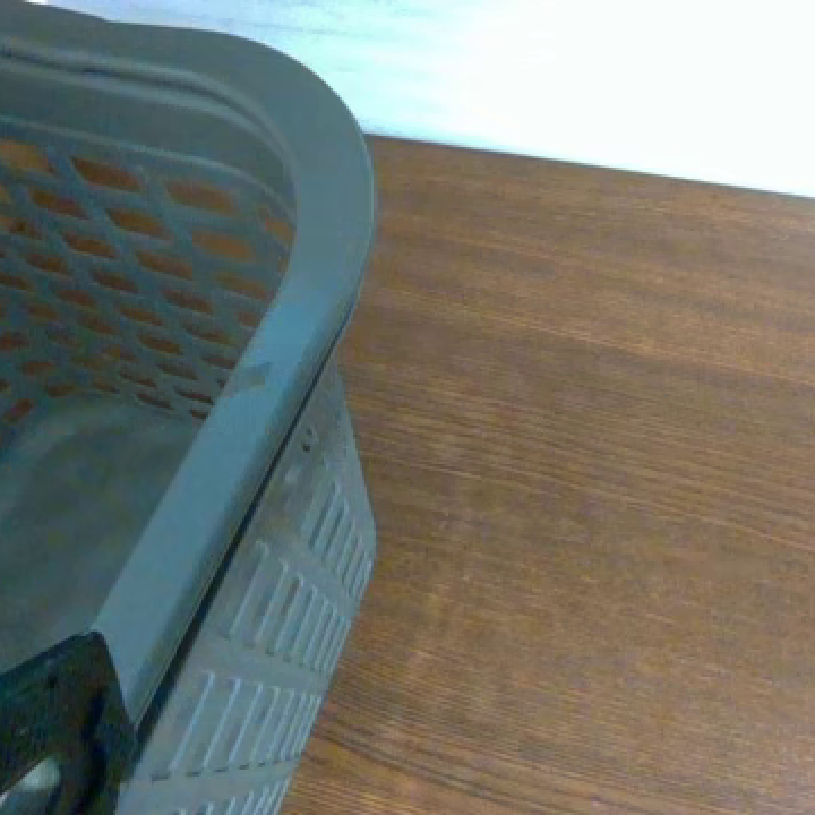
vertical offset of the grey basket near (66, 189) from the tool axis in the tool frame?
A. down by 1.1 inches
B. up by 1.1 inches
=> B
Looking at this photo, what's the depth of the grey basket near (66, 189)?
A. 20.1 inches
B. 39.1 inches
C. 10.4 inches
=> C
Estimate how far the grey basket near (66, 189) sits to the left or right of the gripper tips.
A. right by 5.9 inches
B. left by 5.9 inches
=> B
